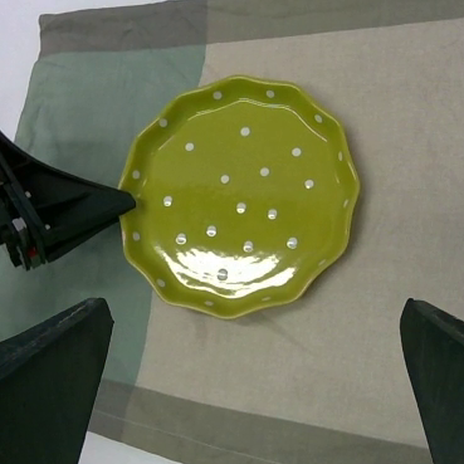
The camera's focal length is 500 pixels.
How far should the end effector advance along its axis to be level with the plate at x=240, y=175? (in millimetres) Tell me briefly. 226 millimetres or so.
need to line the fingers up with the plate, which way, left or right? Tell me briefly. That's left.
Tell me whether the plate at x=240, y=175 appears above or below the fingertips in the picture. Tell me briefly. The plate at x=240, y=175 appears above the fingertips in the picture.
